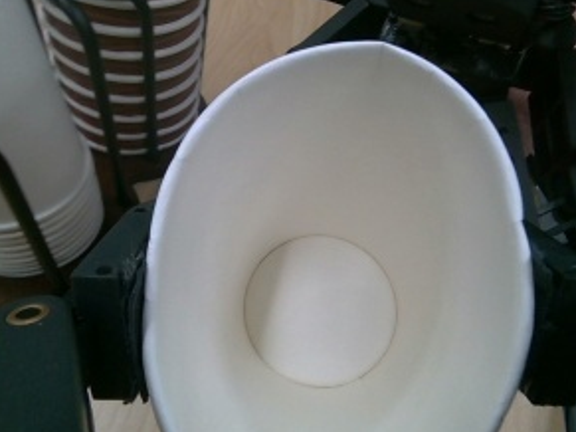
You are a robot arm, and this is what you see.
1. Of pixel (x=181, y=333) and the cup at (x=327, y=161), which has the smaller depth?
pixel (x=181, y=333)
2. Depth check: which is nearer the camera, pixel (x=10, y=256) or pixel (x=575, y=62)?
pixel (x=575, y=62)
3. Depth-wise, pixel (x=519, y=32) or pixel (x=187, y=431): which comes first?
pixel (x=187, y=431)
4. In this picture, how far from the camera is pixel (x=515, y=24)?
around 5.5 inches
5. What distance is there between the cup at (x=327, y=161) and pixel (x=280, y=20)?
around 14.6 inches
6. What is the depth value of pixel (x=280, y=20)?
around 16.7 inches
